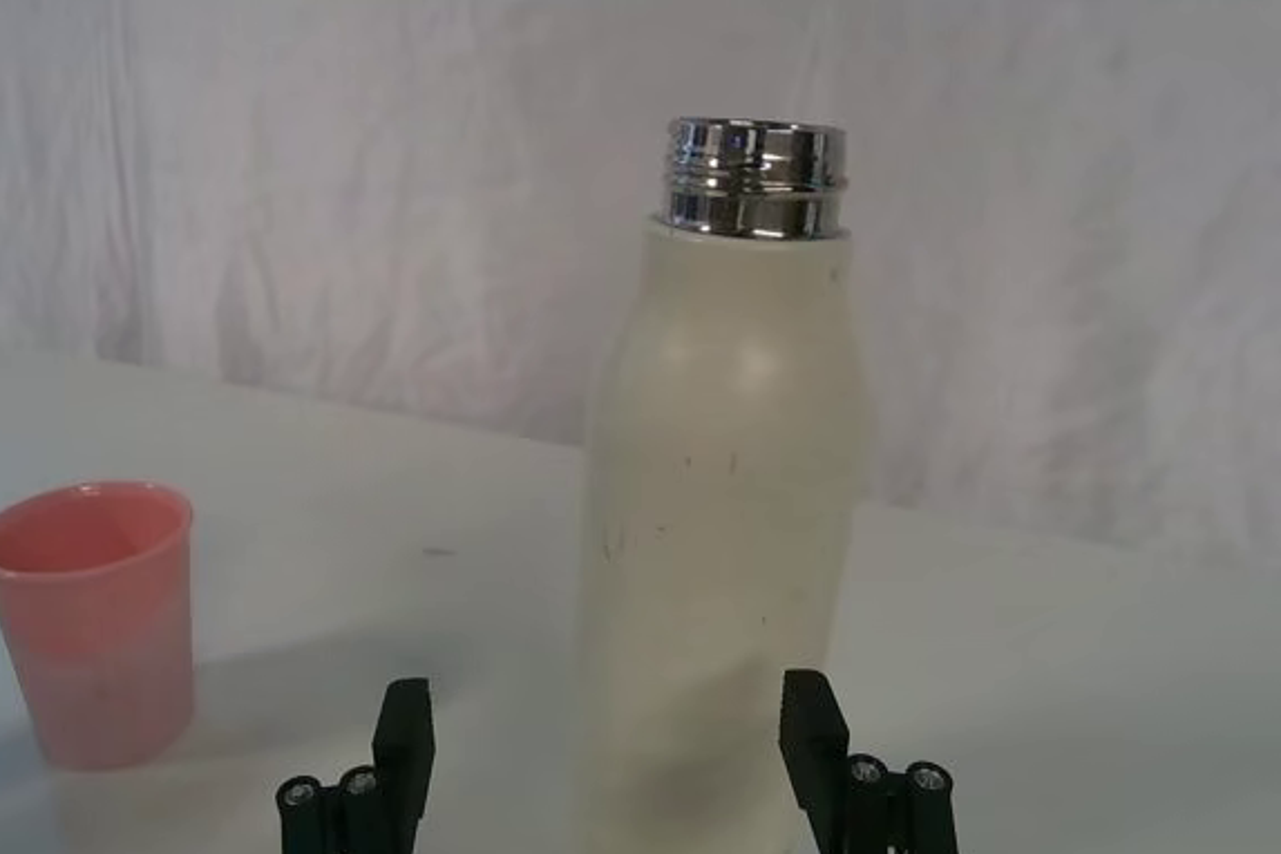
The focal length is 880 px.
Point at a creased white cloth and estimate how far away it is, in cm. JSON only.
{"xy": [365, 184], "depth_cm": 65.5}
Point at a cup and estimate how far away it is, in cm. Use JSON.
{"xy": [97, 660], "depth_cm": 28.5}
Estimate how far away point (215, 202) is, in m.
0.71
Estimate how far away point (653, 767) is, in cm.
22.0
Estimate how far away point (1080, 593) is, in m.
0.44
